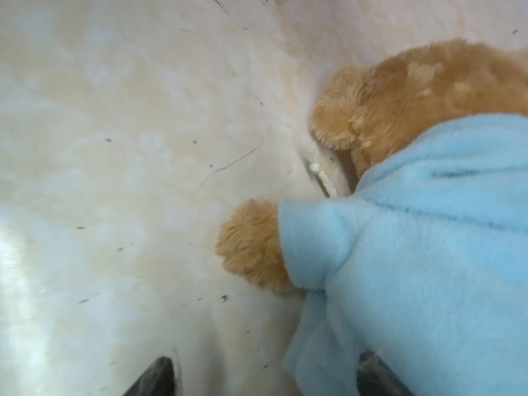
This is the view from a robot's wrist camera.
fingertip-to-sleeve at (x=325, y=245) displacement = right: 0.026 m, then up: 0.027 m, then forward: 0.031 m
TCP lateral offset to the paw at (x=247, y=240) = left: 0.008 m
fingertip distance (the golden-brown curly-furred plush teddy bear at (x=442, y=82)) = 0.152 m
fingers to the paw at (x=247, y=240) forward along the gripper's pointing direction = 0.072 m
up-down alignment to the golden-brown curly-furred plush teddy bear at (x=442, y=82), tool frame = up: 0.082 m
